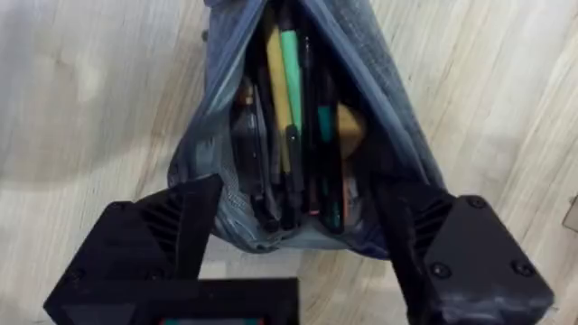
The point at [460, 96] lies at roughly 9.9 inches from the camera.
The segment joining the point at [70, 248] and the point at [165, 76] has a length of 6.0 inches.
Judging by eye, the point at [14, 198] is 9.7 inches from the camera.
In this image, the depth of the point at [519, 106] is roughly 10.0 inches.
